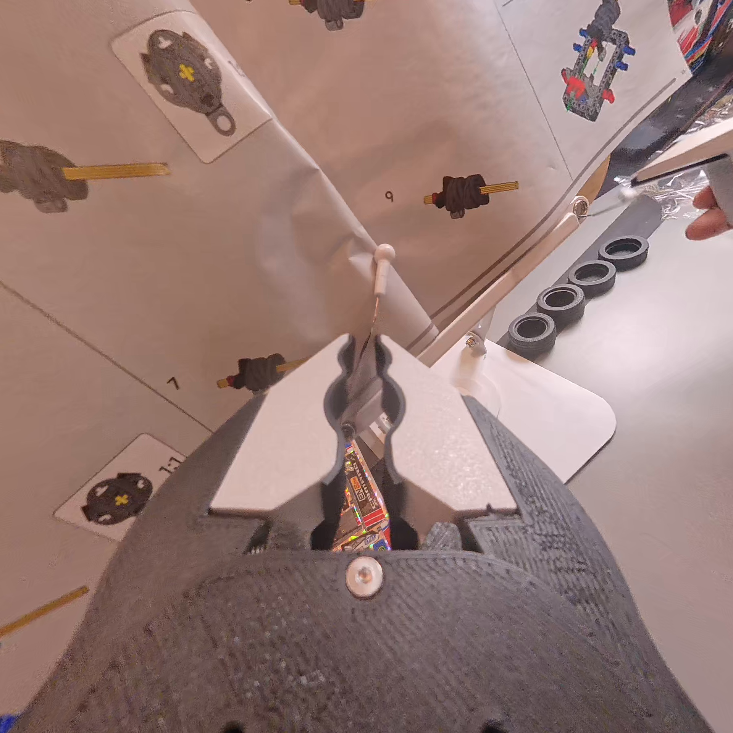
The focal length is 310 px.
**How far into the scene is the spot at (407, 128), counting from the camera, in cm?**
Estimated at 14.3cm.

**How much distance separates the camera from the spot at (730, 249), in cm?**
Looks like 29.6cm.

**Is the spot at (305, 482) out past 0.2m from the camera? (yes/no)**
no

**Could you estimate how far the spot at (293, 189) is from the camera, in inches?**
It's 5.0in away.

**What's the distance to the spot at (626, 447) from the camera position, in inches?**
Looks like 9.4in.

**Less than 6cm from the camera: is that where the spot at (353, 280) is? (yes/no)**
no

